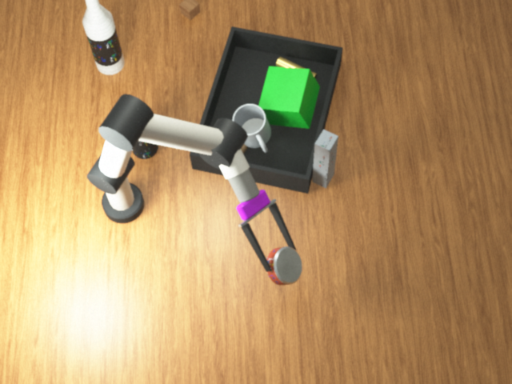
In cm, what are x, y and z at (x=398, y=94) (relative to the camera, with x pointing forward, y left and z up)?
(227.3, -37.5, 25.7)

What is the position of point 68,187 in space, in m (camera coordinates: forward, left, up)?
(2.173, 0.471, 0.011)

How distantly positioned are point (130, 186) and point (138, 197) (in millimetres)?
59

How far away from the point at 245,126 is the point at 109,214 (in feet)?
1.334

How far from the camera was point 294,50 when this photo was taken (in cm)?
229.8

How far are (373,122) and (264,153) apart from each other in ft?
0.969

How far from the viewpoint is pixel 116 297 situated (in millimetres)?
2038

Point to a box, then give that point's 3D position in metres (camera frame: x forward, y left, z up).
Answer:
(325, 158), at (2.026, -0.162, 0.078)

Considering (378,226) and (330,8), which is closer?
(378,226)

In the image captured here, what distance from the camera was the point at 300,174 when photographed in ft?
7.118

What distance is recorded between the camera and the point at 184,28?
2387 millimetres

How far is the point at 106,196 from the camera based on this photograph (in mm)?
2119

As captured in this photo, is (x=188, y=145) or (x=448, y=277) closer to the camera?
(x=188, y=145)

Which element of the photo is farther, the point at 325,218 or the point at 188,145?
the point at 325,218

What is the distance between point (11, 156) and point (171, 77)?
465mm

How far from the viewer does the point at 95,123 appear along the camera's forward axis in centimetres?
225.6

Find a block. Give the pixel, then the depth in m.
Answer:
[190,9], 2.367 m

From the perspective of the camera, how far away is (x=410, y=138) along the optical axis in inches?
87.03

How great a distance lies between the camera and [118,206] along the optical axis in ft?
6.838
